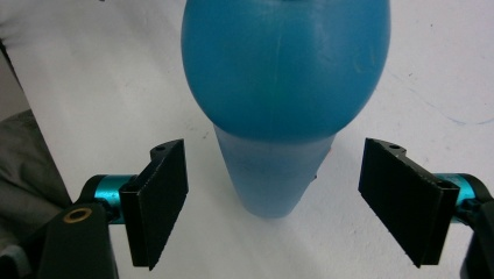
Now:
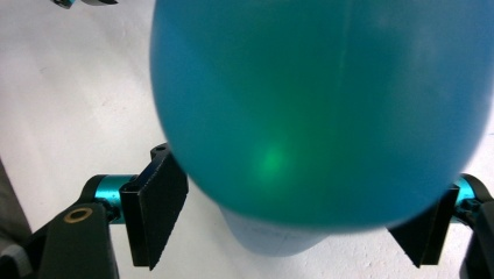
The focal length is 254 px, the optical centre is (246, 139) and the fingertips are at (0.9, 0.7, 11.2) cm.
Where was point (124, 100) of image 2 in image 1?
[144, 82]
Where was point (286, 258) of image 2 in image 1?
[281, 219]
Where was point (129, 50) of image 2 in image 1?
[150, 37]
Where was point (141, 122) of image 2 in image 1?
[159, 101]
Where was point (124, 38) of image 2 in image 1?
[145, 26]
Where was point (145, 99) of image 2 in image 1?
[161, 81]
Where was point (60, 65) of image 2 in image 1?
[89, 48]
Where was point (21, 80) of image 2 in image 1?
[56, 61]
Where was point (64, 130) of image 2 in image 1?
[93, 106]
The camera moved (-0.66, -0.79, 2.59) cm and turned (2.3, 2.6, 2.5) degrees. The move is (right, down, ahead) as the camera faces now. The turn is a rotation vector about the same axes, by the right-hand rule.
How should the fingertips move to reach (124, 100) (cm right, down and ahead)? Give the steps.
Match in image 1: (144, 82)
Lens distortion: small
Without the rotation = (144, 82) rotated by (-2.3, -2.6, -2.5) degrees = (129, 96)
Shift in x = 129 - 124 = 5 px, too small to triangulate
Estimated depth ≈ 22.7 cm
Right of the camera = (x - centre x) * depth / focal length = (124 - 246) * 22.7 / 254 = -10.9 cm
Down from the camera = (y - centre y) * depth / focal length = (100 - 139) * 22.7 / 254 = -3.5 cm
From the fingertips = (right, down, depth) - fingertips = (-10.9, -3.5, 22.7) - (0.9, 0.7, 11.2) = (-11.8, -4.2, 11.5) cm
Between the fingers? no
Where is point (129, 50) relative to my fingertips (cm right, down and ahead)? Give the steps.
Match in image 1: (150, 37)
Lens distortion: small
Without the rotation = (150, 37) rotated by (-2.3, -2.6, -2.5) degrees = (134, 51)
Shift in x = 134 - 129 = 5 px, too small to triangulate
Estimated depth ≈ 25.2 cm
Right of the camera = (x - centre x) * depth / focal length = (129 - 246) * 25.2 / 254 = -11.6 cm
Down from the camera = (y - centre y) * depth / focal length = (50 - 139) * 25.2 / 254 = -8.8 cm
From the fingertips = (right, down, depth) - fingertips = (-11.6, -8.8, 25.2) - (0.9, 0.7, 11.2) = (-12.5, -9.5, 14.0) cm
Between the fingers? no
